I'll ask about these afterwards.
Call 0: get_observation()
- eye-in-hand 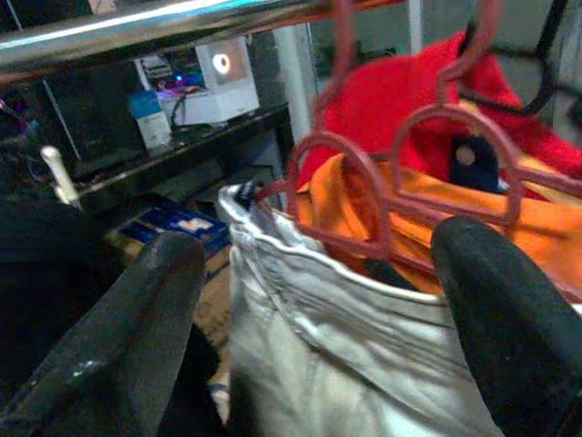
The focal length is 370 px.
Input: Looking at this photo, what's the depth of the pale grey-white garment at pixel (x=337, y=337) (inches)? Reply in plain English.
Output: I'd say 6.6 inches.
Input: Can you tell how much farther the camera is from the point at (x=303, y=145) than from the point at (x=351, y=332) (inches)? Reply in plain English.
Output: Roughly 1.4 inches farther from the camera.
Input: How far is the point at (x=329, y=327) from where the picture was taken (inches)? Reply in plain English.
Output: Maybe 6.7 inches.
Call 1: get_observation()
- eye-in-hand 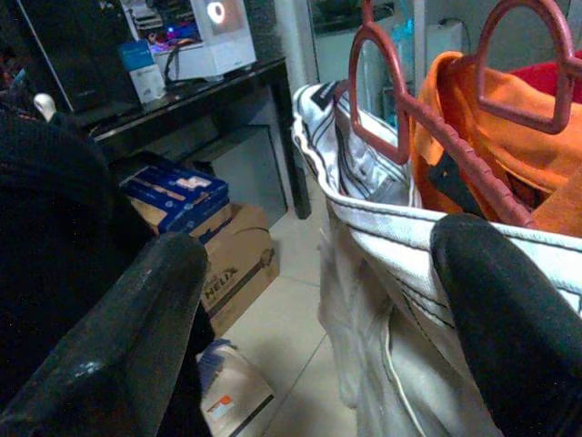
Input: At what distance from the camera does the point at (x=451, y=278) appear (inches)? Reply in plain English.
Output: It's about 3.4 inches away.
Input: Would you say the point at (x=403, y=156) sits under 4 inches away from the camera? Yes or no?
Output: No.
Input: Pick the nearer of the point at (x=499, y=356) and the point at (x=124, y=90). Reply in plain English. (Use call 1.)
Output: Pretty sure it's the point at (x=499, y=356).
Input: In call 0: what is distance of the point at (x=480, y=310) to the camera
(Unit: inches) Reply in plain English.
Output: Estimated at 3.0 inches.
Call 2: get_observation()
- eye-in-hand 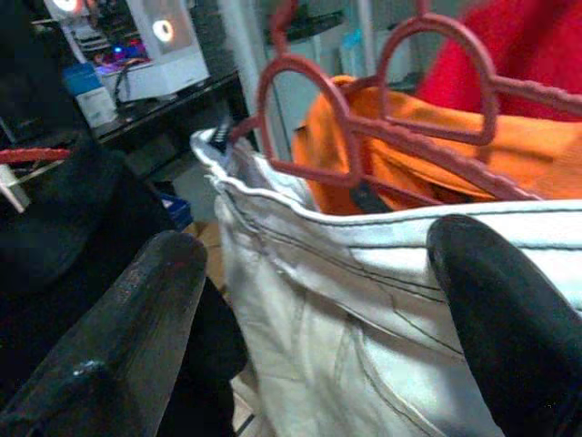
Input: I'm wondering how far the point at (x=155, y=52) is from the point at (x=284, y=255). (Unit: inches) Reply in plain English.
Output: It comes to 39.0 inches.
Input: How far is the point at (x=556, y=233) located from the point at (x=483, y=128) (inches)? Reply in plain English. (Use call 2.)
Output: Straight line: 3.8 inches.
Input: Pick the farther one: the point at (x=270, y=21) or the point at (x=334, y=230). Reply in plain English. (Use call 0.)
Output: The point at (x=334, y=230) sits farther back.
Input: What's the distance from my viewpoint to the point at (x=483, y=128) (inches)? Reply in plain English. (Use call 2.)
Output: That's 6.8 inches.
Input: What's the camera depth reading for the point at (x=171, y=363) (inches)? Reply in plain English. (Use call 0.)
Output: Close to 3.2 inches.
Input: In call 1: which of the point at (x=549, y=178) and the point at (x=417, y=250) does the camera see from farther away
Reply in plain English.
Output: That would be the point at (x=549, y=178).
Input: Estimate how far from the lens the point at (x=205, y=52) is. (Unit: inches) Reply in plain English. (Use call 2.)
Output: Its depth is about 45.6 inches.
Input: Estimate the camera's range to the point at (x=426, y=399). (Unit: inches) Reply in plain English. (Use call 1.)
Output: That's 6.7 inches.
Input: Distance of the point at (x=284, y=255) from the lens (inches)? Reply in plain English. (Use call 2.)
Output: Looks like 7.0 inches.
